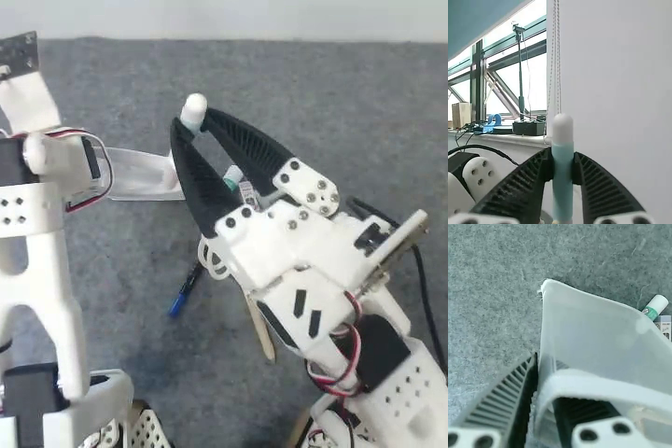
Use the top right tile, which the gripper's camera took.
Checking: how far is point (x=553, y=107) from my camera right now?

71.4 centimetres

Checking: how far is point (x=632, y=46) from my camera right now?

51.1 centimetres

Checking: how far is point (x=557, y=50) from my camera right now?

70.8 centimetres

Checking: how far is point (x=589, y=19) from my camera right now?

61.1 centimetres

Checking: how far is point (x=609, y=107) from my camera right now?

55.7 centimetres

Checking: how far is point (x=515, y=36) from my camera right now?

106.3 centimetres

